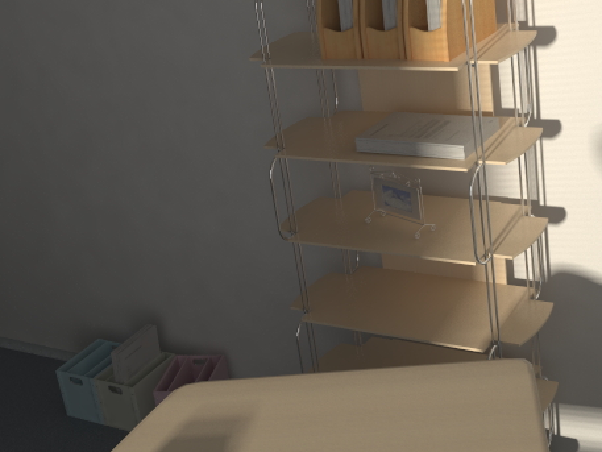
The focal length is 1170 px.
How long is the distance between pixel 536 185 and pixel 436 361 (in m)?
0.61

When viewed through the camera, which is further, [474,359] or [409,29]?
[474,359]

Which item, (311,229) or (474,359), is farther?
(474,359)

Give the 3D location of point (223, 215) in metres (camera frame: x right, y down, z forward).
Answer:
(-0.26, -0.03, 3.88)

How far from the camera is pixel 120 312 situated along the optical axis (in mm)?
4365

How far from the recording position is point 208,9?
3.56m

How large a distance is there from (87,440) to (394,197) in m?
1.58

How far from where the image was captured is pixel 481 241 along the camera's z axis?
9.95 ft

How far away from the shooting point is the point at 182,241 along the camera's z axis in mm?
4038

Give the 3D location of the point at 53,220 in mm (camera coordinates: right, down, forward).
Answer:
(-934, -21, 4350)

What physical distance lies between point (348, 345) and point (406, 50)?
113 centimetres

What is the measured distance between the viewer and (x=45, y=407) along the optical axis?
14.1ft

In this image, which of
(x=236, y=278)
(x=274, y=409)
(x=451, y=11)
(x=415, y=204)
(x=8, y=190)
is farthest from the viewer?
(x=8, y=190)

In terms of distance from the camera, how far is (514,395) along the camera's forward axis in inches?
50.3

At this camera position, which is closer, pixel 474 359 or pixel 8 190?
pixel 474 359

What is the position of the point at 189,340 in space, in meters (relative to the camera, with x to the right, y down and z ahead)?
(-0.41, 0.42, 4.23)

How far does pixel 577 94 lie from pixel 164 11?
132cm

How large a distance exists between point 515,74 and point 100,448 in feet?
6.29

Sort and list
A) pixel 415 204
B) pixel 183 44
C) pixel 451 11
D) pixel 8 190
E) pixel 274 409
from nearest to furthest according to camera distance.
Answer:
pixel 274 409, pixel 451 11, pixel 415 204, pixel 183 44, pixel 8 190

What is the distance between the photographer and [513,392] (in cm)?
128

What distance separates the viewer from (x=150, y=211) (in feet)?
13.3

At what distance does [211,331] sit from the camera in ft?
13.6

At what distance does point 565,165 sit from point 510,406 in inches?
78.8
